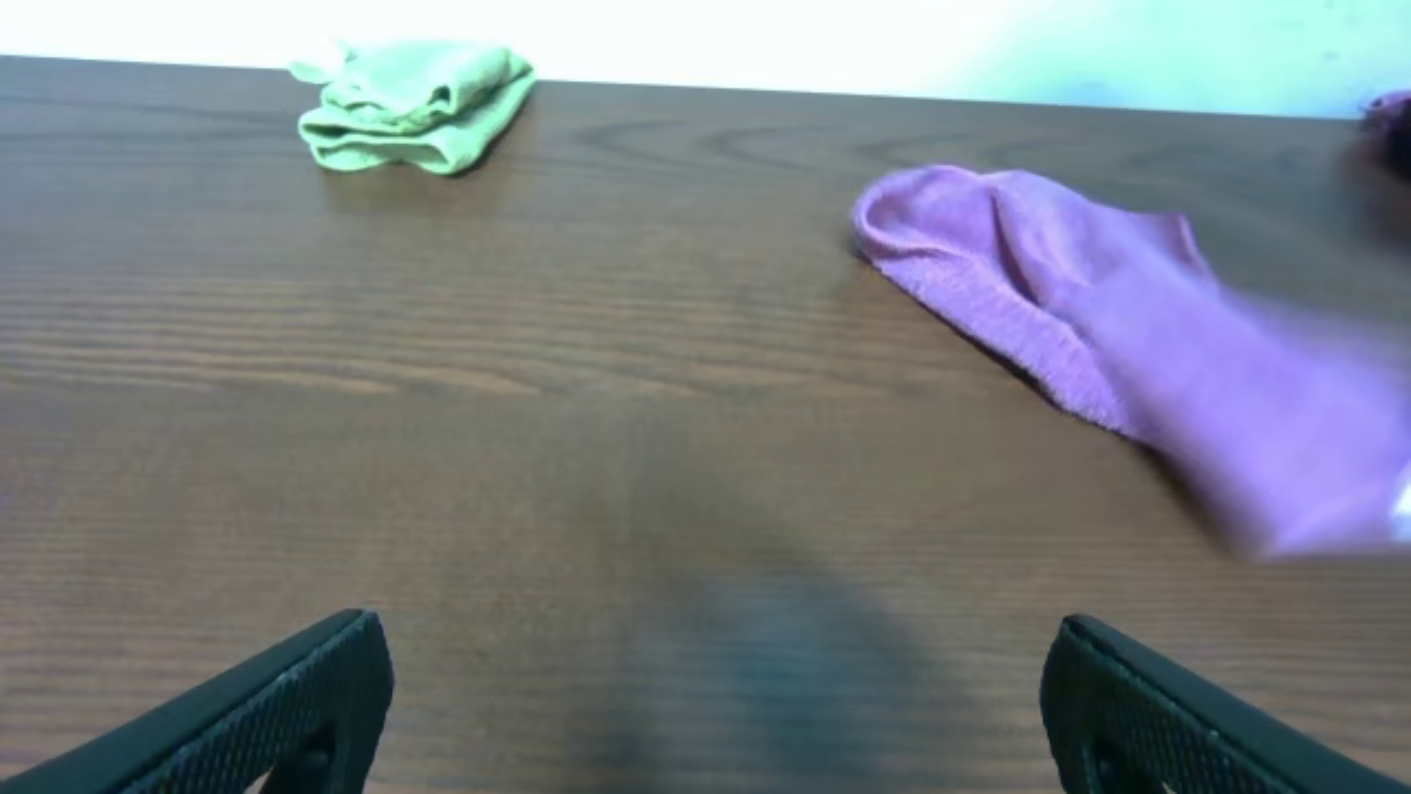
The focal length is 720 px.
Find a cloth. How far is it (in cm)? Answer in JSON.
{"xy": [424, 98], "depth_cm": 42.9}
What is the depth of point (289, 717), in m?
0.075
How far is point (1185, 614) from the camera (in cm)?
26.0
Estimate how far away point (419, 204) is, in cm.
42.2
